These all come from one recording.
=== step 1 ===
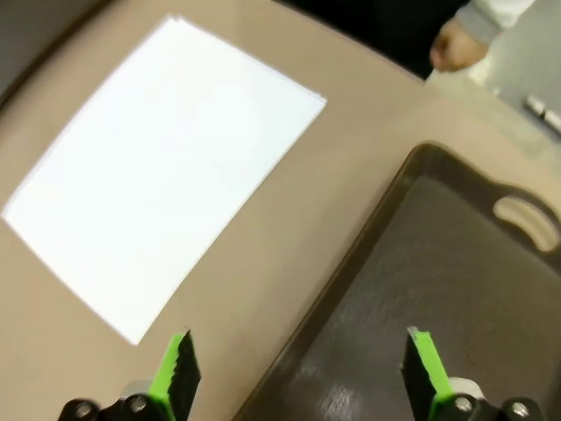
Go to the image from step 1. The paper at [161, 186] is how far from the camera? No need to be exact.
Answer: Around 342 millimetres
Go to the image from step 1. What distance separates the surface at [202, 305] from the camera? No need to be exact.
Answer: Around 309 millimetres
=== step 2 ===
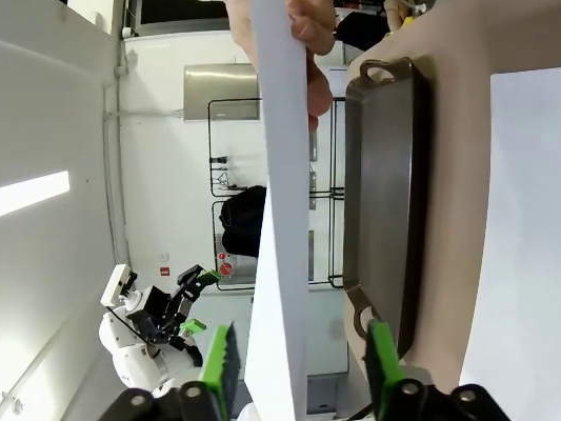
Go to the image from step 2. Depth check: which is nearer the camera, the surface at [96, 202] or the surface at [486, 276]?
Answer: The surface at [486, 276]
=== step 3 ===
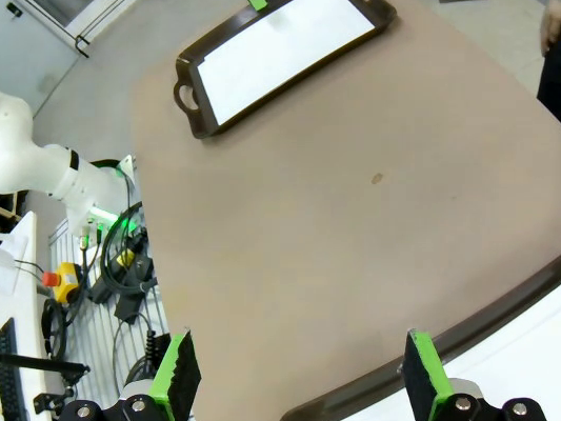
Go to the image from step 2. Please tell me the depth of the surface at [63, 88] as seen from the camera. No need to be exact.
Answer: Around 2838 millimetres
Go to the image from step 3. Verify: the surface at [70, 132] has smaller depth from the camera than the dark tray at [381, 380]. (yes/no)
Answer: No
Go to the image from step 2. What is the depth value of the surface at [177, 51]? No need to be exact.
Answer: Around 4007 millimetres
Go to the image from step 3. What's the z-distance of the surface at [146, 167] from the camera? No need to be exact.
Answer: Around 687 millimetres
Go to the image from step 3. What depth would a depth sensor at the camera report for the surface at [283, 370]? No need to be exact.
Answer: Around 415 millimetres
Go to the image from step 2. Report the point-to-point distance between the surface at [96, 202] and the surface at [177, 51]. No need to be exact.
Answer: Around 1906 millimetres
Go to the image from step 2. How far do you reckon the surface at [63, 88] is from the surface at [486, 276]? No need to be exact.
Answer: Around 3485 millimetres
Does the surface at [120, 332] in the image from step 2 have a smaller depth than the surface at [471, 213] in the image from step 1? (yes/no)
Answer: No
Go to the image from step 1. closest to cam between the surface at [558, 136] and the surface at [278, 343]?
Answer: The surface at [278, 343]
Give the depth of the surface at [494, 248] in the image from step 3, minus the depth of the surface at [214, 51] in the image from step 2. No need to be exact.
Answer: -3659 millimetres
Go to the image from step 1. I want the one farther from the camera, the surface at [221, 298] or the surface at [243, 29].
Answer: The surface at [243, 29]
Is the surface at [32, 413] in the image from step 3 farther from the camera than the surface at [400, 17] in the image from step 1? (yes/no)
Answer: Yes
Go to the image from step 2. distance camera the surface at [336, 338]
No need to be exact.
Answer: Around 4599 millimetres
